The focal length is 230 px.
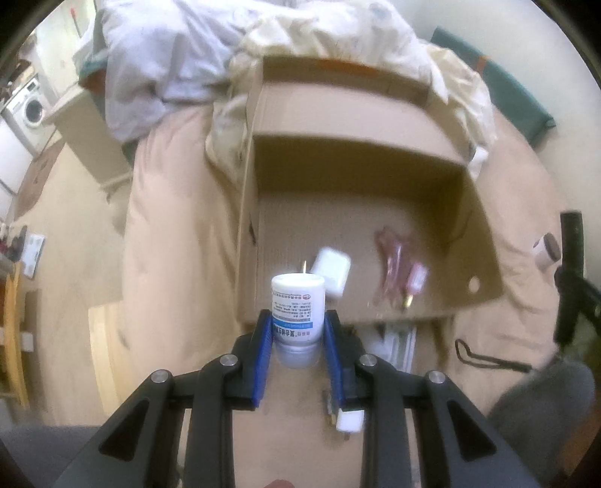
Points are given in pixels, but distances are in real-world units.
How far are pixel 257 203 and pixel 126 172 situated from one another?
0.768 meters

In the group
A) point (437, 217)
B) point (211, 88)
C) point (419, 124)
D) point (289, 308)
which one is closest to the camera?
point (289, 308)

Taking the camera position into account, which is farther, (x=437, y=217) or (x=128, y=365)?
(x=128, y=365)

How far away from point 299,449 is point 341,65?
533mm

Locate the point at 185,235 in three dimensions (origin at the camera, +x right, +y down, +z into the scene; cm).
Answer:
(-14.9, -2.6, 28.1)

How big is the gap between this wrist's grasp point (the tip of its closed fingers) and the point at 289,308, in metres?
0.030

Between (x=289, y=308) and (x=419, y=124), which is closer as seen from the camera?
(x=289, y=308)

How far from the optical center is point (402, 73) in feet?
0.970

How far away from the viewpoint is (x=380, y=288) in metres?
0.277

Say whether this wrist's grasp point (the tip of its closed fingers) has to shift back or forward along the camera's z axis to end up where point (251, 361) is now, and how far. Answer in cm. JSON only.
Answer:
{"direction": "back", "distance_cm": 5.3}

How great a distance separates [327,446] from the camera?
0.646ft

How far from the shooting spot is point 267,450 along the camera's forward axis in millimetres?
191

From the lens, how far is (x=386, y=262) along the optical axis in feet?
0.952

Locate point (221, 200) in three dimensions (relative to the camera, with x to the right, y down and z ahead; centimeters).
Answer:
(-10.6, -7.7, 30.4)

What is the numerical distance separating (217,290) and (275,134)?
186 millimetres

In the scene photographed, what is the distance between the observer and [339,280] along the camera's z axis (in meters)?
0.258

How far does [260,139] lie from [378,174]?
0.506 ft

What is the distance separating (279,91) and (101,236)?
3.234 feet

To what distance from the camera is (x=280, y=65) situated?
0.272 meters

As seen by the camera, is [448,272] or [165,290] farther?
[448,272]

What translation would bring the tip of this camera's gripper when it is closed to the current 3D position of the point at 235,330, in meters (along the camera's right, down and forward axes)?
(-0.069, 0.049, 0.112)

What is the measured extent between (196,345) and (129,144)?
41.4 cm

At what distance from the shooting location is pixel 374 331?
235mm

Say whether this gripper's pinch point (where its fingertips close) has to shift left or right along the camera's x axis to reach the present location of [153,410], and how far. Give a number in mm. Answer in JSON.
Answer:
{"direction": "left", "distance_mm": 43}

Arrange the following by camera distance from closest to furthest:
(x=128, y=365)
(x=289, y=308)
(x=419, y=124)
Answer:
(x=289, y=308) < (x=419, y=124) < (x=128, y=365)

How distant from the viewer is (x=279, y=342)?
4.23 inches

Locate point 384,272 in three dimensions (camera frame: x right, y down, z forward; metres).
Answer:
(0.112, 0.022, 0.285)
